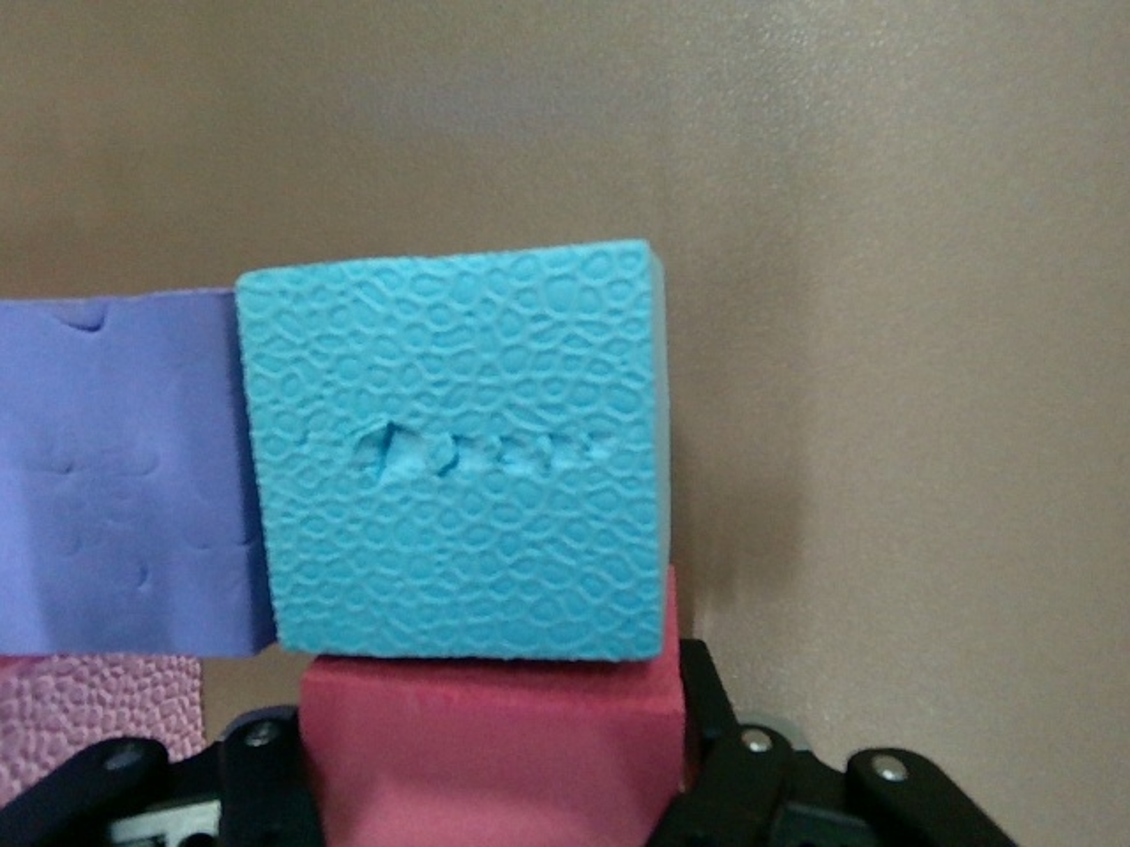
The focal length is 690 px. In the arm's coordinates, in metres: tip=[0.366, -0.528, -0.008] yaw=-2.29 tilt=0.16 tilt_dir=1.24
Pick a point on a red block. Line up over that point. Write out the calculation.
Red block: pixel (497, 743)
Going straight down, the gripper lands at: (528, 688)
Gap right in the picture ≈ 0.009 m, ignoring height (the point only appears left of the landing spot because of the viewpoint)
Gap up in the picture ≈ 0.024 m, ignoring height (the point only appears below the landing spot because of the viewpoint)
Picture right, in the arm's axes = (cos(yaw), sin(yaw)) = (cos(-2.29), sin(-2.29)) = (-0.659, -0.752)
Picture up, in the arm's axes = (-sin(yaw), cos(yaw)) = (0.752, -0.659)
Move = gap right · picture right + gap up · picture up = 0.009 · (-0.659, -0.752) + 0.024 · (0.752, -0.659) = (0.012, -0.023) m
Target = tip + move = (0.366, -0.528) + (0.012, -0.023) = (0.378, -0.551) m
Length of the move = √(0.012² + (-0.023)²) = 0.026 m
Lined up before the move (within 0.02 m)? 0.026 ≥ 0.02, so no
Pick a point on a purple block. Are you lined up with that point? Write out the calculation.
Purple block: pixel (113, 470)
Going straight down, the gripper lands at: (528, 688)
Gap right in the picture ≈ -0.052 m
Gap up in the picture ≈ 0.064 m
Picture right, in the arm's axes = (cos(yaw), sin(yaw)) = (cos(-2.29), sin(-2.29)) = (-0.659, -0.752)
Picture up, in the arm's axes = (-sin(yaw), cos(yaw)) = (0.752, -0.659)
Move = gap right · picture right + gap up · picture up = -0.052 · (-0.659, -0.752) + 0.064 · (0.752, -0.659) = (0.082, -0.003) m
Target = tip + move = (0.366, -0.528) + (0.082, -0.003) = (0.448, -0.531) m
Length of the move = √(0.082² + (-0.003)²) = 0.082 m
Lined up (within 0.02 m)? 0.082 ≥ 0.02, so no
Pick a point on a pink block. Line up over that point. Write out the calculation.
Pink block: pixel (97, 697)
Going straight down, the gripper lands at: (528, 688)
Gap right in the picture ≈ -0.088 m
Gap up in the picture ≈ 0.008 m
Picture right, in the arm's axes = (cos(yaw), sin(yaw)) = (cos(-2.29), sin(-2.29)) = (-0.659, -0.752)
Picture up, in the arm's axes = (-sin(yaw), cos(yaw)) = (0.752, -0.659)
Move = gap right · picture right + gap up · picture up = -0.088 · (-0.659, -0.752) + 0.008 · (0.752, -0.659) = (0.064, 0.061) m
Target = tip + move = (0.366, -0.528) + (0.064, 0.061) = (0.430, -0.467) m
Length of the move = √(0.064² + 0.061²) = 0.088 m
Lined up before the move (within 0.02 m)? 0.088 ≥ 0.02, so no
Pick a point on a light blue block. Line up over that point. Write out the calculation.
Light blue block: pixel (456, 470)
Going straight down, the gripper lands at: (528, 688)
Gap right in the picture ≈ 0.004 m
Gap up in the picture ≈ 0.066 m
Picture right, in the arm's axes = (cos(yaw), sin(yaw)) = (cos(-2.29), sin(-2.29)) = (-0.659, -0.752)
Picture up, in the arm's axes = (-sin(yaw), cos(yaw)) = (0.752, -0.659)
Move = gap right · picture right + gap up · picture up = 0.004 · (-0.659, -0.752) + 0.066 · (0.752, -0.659) = (0.047, -0.047) m
Target = tip + move = (0.366, -0.528) + (0.047, -0.047) = (0.413, -0.575) m
Length of the move = √(0.047² + (-0.047)²) = 0.066 m
Lined up before the move (within 0.02 m)? 0.066 ≥ 0.02, so no
